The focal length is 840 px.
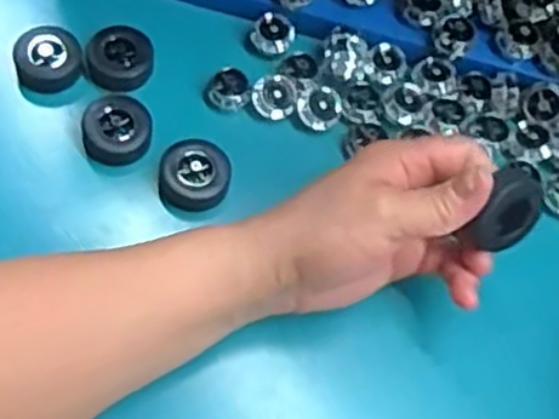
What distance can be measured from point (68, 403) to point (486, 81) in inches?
11.84

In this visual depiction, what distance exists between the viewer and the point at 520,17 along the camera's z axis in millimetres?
501

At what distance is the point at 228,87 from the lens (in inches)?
18.82

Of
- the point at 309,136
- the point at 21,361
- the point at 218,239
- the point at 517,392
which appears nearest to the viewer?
the point at 21,361

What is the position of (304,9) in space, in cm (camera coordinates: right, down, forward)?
(1.5, -11.8, 49.7)

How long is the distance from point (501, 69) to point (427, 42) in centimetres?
4.5

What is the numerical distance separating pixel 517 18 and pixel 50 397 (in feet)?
1.108

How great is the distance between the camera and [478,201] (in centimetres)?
38.5

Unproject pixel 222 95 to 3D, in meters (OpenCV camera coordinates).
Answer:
(-0.033, -0.065, 0.477)

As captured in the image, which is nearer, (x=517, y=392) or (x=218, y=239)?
(x=218, y=239)

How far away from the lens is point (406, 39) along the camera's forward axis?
1.650ft

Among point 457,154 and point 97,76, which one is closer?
point 457,154

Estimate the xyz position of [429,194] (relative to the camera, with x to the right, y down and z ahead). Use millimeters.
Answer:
(68, -7, 390)

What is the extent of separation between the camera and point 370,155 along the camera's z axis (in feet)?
1.314

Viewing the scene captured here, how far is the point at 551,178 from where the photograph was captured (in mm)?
484

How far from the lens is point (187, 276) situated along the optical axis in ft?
1.228

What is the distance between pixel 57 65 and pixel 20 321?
0.581ft

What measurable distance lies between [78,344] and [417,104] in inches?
9.48

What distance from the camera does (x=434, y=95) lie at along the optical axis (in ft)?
1.618

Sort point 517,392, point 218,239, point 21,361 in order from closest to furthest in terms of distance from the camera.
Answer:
point 21,361 → point 218,239 → point 517,392

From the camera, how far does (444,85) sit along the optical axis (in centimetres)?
49.9

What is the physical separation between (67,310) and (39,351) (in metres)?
0.021
